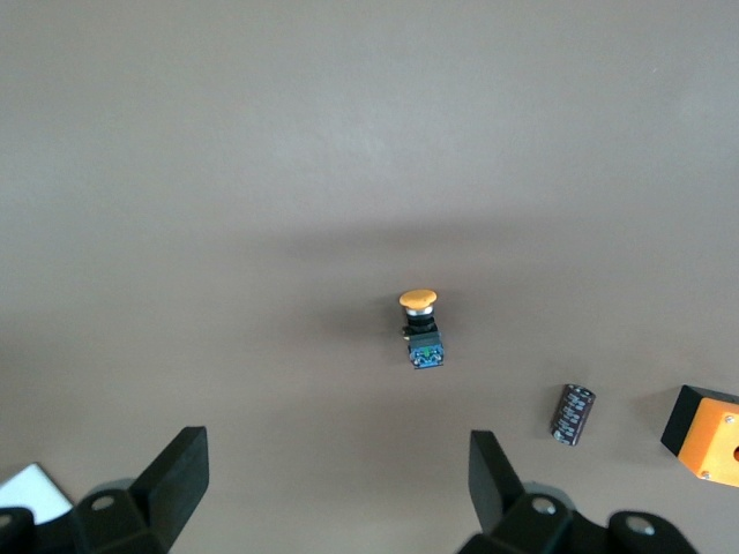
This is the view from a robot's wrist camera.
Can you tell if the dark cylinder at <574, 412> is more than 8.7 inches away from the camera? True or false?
True.
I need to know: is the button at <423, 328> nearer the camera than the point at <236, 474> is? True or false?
True.
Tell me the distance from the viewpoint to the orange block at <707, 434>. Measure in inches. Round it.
18
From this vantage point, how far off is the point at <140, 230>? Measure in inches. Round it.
19
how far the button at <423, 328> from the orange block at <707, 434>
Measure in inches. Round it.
12
